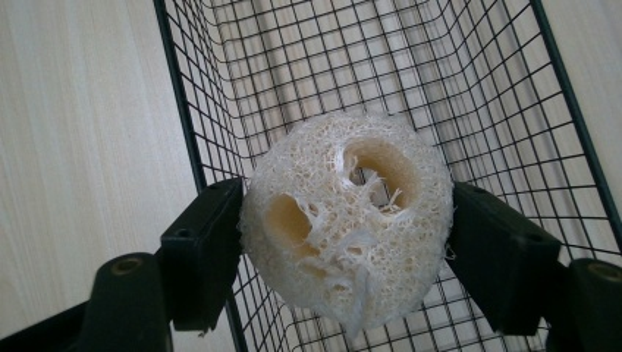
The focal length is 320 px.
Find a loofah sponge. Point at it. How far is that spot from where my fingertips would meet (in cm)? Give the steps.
Where the fingertips would meet: pixel (335, 194), depth: about 11.2 cm
Loofah sponge: pixel (346, 253), depth: about 7.9 cm
Forward = object depth - fingertip depth = 7.9 - 11.2 = -3.3 cm
Right of the fingertips: about 0.0 cm
Down from the fingertips: about 1.2 cm
Total distance = sqrt(forward^2 + right^2 + down^2) = sqrt((-3.3)^2 + 0.0^2 + 1.2^2) = 3.5 cm
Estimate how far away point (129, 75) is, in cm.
21.4
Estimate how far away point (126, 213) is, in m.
0.206
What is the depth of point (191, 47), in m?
0.214
